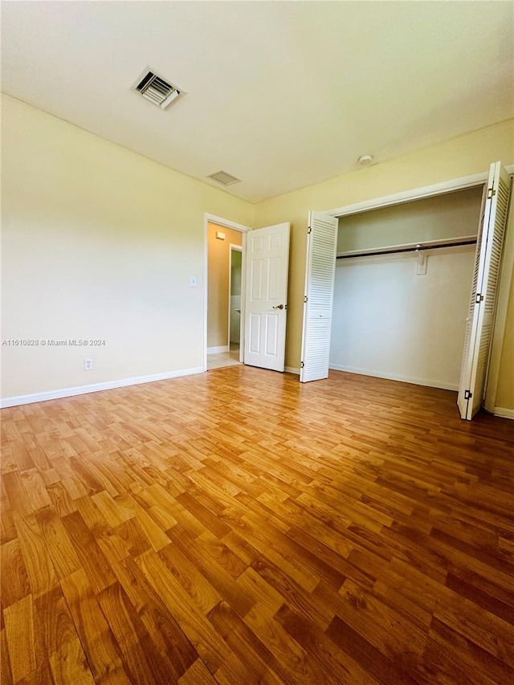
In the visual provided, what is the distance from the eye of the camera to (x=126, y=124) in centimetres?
243

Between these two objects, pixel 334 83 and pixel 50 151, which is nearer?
pixel 334 83

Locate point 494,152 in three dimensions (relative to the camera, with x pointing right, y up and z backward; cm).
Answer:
(211, 168, -231)

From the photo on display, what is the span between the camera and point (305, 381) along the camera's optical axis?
340 cm

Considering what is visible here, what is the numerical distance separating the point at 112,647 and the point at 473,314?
2.90 metres

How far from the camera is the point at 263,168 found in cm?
316

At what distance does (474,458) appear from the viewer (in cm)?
168

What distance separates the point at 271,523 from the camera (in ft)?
3.73

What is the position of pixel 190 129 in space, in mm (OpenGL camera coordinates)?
(-632, 2032, -2484)

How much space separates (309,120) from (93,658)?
3382 mm

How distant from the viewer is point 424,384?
3383 mm

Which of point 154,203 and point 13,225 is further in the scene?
point 154,203

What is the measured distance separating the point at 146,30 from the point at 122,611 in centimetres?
288

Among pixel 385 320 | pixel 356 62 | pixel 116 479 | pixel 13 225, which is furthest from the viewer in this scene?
pixel 385 320

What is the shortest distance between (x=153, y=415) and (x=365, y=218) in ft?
12.6

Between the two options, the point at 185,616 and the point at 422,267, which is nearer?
the point at 185,616

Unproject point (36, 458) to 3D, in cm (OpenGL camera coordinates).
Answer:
(-133, -70, -157)

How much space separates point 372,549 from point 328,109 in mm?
3016

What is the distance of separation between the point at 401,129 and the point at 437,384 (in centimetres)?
281

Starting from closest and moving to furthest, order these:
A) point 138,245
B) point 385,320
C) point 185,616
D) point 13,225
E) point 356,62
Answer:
point 185,616 < point 356,62 < point 13,225 < point 138,245 < point 385,320

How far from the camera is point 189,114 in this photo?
229cm

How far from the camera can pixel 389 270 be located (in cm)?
364

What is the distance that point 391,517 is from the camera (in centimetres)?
119
